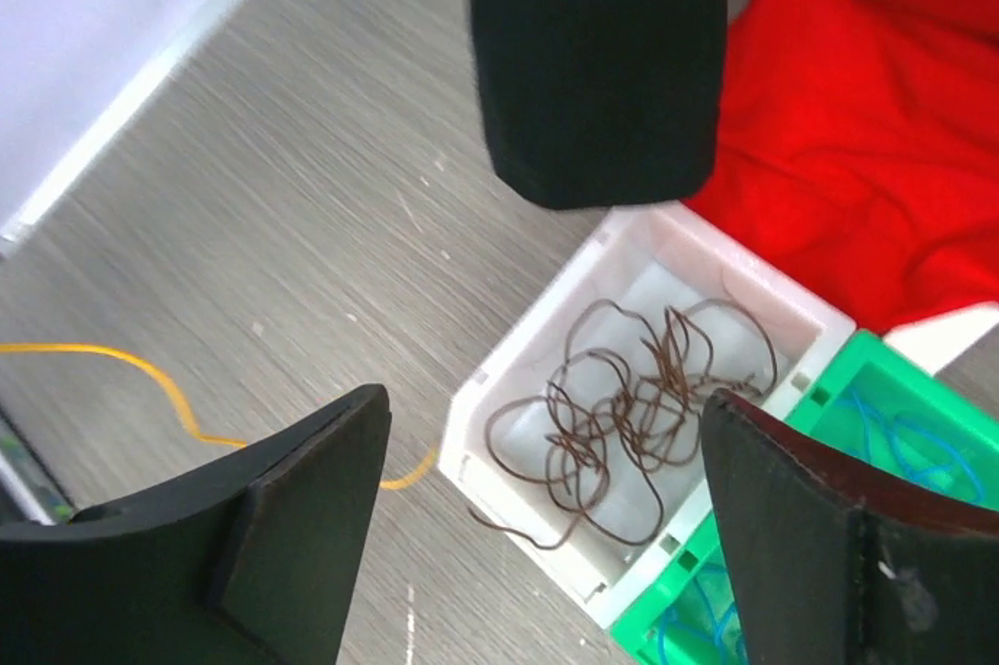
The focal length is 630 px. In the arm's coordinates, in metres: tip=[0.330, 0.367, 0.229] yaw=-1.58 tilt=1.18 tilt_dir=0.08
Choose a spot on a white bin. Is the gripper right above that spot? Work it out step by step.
White bin: at (677, 250)
Where the gripper would land: (619, 465)
Error right in the image: about 0.037 m
Error up in the image: about 0.104 m
Image right, in the arm's axes = (cos(yaw), sin(yaw)) = (cos(-1.58), sin(-1.58)) = (-0.009, -1.000)
Image up, in the arm's axes = (-sin(yaw), cos(yaw)) = (1.000, -0.009)
Move = error right * image right + error up * image up = 0.037 * (-0.009, -1.000) + 0.104 * (1.000, -0.009) = (0.104, -0.038) m
New position = tip + move = (0.330, 0.367) + (0.104, -0.038) = (0.434, 0.329) m
Distance to move = sqrt(0.104^2 + (-0.038)^2) = 0.111 m
Lined up (within 0.02 m)? 0.111 >= 0.02, so no
